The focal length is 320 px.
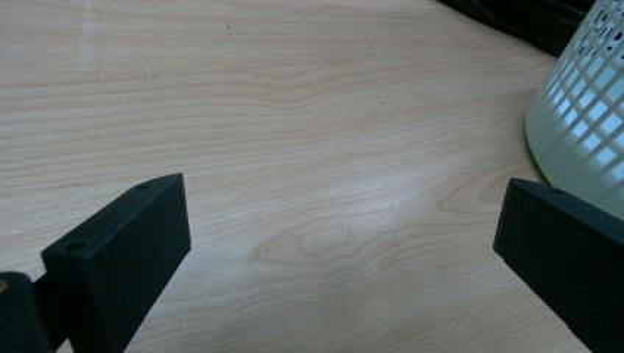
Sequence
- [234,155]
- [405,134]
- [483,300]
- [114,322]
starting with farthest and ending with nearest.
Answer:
[405,134] > [234,155] > [483,300] > [114,322]

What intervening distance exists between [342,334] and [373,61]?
0.200 meters

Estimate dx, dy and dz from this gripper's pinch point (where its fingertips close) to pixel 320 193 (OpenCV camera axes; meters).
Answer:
(-0.006, 0.001, 0.048)

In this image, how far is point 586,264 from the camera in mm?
68

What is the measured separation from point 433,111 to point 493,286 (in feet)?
0.398

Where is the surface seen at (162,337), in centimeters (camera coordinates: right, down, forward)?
(-5.3, 5.7, 11.2)

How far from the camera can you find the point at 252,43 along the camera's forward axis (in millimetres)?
238

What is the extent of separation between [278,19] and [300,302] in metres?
0.231

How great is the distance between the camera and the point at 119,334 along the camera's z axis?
0.206 ft

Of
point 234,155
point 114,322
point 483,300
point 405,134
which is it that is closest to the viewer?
point 114,322

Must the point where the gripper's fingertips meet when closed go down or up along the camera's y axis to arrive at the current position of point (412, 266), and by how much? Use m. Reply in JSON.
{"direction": "down", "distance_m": 0.033}

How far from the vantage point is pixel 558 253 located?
7.4 centimetres

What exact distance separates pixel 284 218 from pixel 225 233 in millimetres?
27

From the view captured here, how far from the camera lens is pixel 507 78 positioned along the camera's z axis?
26.6 centimetres

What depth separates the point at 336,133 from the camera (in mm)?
191

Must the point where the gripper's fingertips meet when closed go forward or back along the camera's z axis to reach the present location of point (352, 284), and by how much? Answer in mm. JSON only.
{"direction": "forward", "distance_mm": 21}

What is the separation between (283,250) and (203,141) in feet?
0.248

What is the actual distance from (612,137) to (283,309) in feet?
0.560

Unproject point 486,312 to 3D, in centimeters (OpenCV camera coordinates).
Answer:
(7.5, 5.8, 13.6)

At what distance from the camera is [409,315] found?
0.130 m

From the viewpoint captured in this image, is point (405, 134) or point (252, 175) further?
point (405, 134)

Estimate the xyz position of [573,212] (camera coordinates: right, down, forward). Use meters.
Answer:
(0.059, 0.008, 0.071)

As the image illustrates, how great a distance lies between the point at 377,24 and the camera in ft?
0.952

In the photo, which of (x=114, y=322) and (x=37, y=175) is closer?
(x=114, y=322)

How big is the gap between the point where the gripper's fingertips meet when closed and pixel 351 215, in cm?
4.5

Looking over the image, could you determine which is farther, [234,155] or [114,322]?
[234,155]

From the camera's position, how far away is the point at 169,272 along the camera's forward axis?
83 millimetres
